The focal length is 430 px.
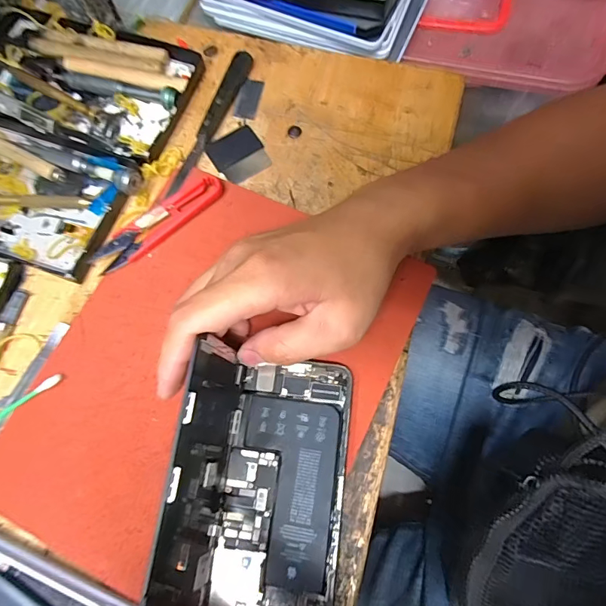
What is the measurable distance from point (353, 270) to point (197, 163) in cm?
17.0

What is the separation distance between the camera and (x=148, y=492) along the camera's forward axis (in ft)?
0.832

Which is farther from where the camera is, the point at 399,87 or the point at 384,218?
the point at 399,87

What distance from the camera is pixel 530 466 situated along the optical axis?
1.221ft

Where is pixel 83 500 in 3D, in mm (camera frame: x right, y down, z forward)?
(-129, 116, 251)

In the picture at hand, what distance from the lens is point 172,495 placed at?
0.185 metres

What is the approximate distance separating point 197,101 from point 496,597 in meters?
0.405

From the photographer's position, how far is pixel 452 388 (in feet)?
1.418

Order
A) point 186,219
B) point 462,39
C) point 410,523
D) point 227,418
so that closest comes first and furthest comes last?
point 227,418 < point 186,219 < point 462,39 < point 410,523

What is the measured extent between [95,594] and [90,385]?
0.114m

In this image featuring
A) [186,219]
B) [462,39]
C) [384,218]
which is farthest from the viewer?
[462,39]

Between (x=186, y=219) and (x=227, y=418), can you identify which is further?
(x=186, y=219)

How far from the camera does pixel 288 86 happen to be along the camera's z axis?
34.2 centimetres

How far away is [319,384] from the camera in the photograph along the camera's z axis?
0.263 m

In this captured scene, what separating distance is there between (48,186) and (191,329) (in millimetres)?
200

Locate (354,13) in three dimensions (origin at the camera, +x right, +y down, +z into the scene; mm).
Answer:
(42, -238, 354)

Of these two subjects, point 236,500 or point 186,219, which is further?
point 186,219

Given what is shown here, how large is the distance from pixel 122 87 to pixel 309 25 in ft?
0.542

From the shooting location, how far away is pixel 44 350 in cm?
28.4

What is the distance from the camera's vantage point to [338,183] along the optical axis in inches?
12.44

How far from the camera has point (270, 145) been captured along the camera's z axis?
32.7 centimetres

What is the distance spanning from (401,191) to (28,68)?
31.2cm

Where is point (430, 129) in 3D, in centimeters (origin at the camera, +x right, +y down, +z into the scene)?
(9.7, -13.1, 32.5)
